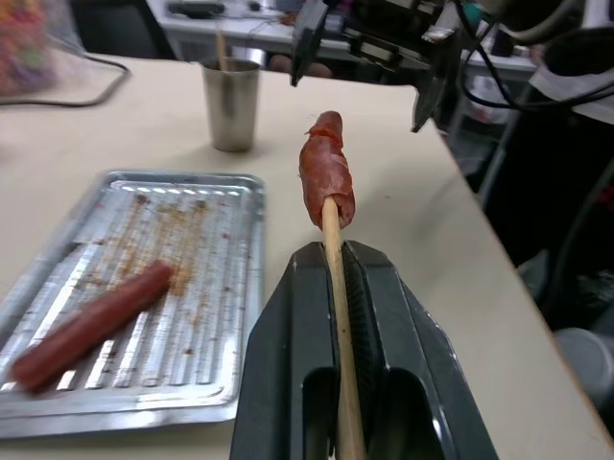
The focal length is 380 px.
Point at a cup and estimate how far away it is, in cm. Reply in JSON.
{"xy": [231, 90], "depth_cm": 38.1}
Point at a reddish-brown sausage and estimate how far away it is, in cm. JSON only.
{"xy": [43, 363], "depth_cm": 17.9}
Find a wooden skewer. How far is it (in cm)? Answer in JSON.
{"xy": [350, 441], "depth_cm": 6.3}
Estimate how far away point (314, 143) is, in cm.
15.9
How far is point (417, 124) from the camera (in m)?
0.25
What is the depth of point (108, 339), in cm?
20.6
